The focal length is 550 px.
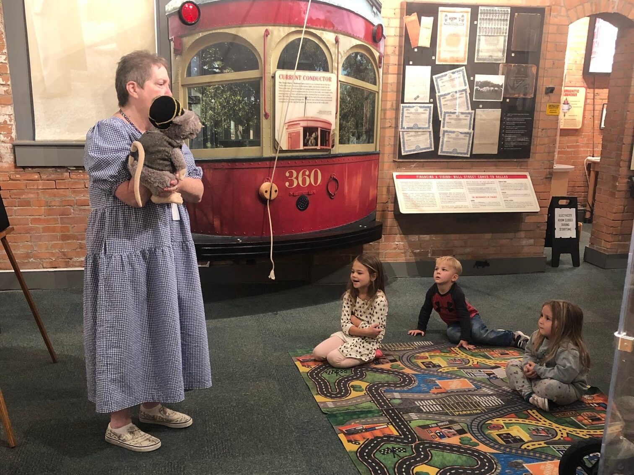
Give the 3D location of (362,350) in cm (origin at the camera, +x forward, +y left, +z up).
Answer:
(314, -26, -65)

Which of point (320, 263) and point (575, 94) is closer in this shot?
point (320, 263)

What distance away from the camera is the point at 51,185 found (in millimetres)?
4344

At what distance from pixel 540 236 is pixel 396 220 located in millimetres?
1509

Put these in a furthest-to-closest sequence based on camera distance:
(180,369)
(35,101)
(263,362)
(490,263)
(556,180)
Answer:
(556,180)
(490,263)
(35,101)
(263,362)
(180,369)

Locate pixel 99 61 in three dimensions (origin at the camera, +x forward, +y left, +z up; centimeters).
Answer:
(425, 170, 137)

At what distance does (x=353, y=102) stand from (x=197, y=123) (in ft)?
7.21

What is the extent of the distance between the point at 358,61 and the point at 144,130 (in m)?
2.28

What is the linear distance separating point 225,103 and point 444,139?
223 cm

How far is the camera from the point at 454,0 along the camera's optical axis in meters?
4.73

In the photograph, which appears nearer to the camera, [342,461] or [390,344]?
[342,461]

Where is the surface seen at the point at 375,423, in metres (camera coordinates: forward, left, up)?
(2.56, -0.28, -0.88)

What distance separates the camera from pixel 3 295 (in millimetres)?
4320

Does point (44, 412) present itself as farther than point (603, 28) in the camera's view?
No

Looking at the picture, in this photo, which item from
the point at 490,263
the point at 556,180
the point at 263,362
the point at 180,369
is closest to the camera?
the point at 180,369

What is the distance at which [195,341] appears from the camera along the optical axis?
234 cm

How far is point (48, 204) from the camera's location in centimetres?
438

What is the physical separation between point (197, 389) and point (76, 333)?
1319 mm

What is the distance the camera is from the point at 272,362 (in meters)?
3.24

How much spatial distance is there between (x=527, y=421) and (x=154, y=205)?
1.98 metres

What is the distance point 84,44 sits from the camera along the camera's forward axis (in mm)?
4195

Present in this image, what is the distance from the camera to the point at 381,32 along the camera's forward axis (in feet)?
13.6

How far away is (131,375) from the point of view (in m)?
2.20
